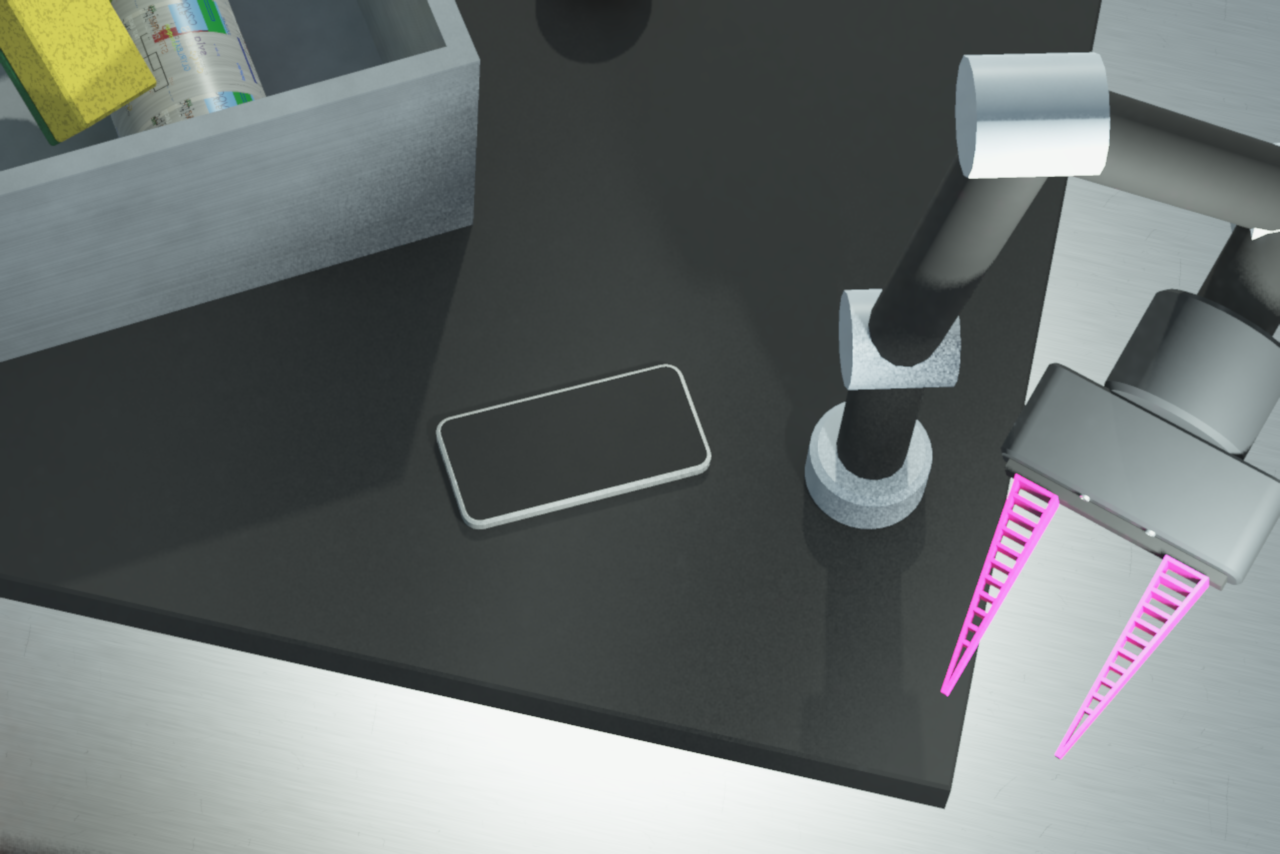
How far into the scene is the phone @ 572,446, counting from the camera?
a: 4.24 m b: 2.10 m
b

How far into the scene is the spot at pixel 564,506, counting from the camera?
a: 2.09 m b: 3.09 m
a

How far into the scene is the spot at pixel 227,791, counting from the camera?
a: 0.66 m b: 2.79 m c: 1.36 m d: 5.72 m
b

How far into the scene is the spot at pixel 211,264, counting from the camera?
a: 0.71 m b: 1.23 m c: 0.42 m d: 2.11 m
d

